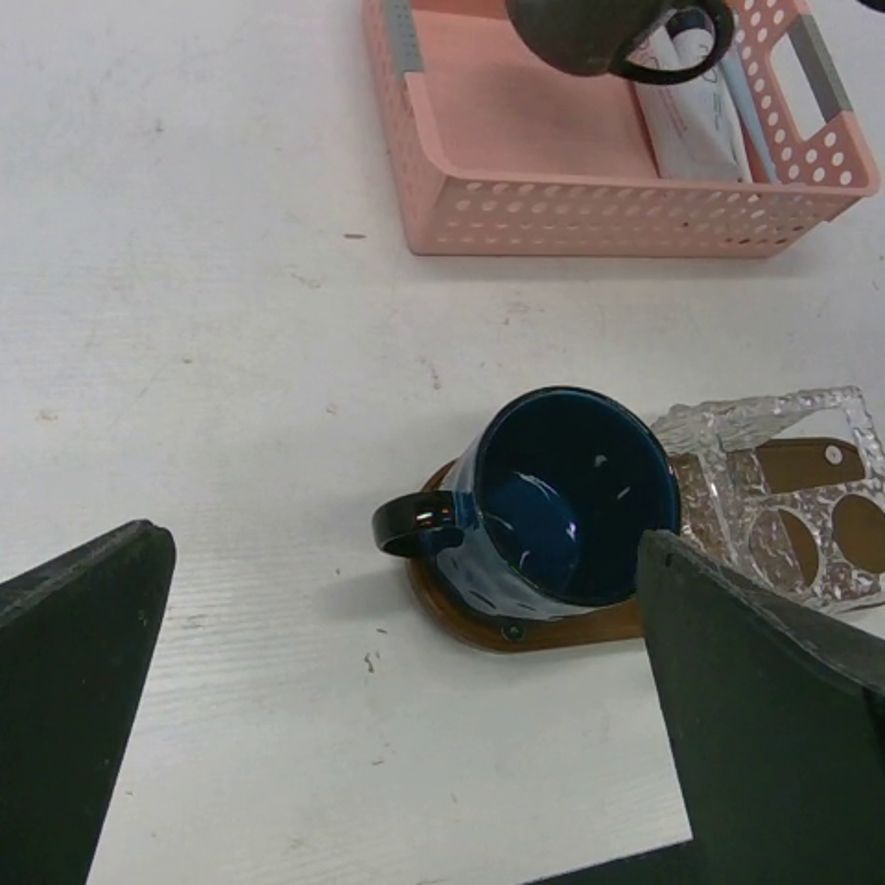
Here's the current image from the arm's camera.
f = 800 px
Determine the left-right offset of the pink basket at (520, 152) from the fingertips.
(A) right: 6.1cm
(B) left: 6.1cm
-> (A)
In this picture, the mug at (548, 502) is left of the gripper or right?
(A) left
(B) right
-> (B)
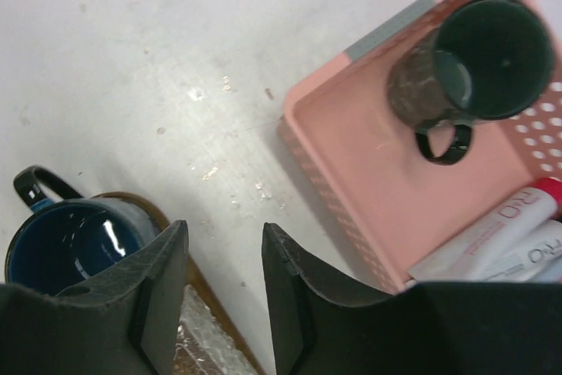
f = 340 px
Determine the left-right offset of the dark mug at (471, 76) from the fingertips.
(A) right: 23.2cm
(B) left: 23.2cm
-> (A)
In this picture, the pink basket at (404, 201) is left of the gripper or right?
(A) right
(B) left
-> (A)
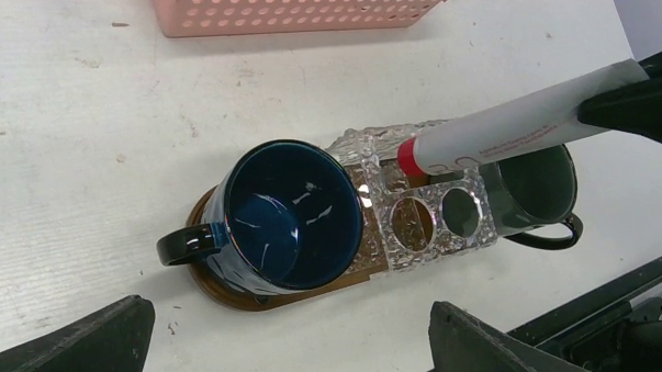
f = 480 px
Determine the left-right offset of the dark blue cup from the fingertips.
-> Left: 1.7cm.
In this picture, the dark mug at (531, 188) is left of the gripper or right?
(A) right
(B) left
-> (A)
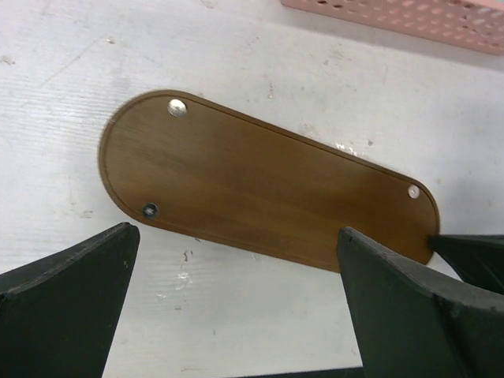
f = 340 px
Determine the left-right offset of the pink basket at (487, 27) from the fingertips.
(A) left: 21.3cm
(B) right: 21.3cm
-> (B)
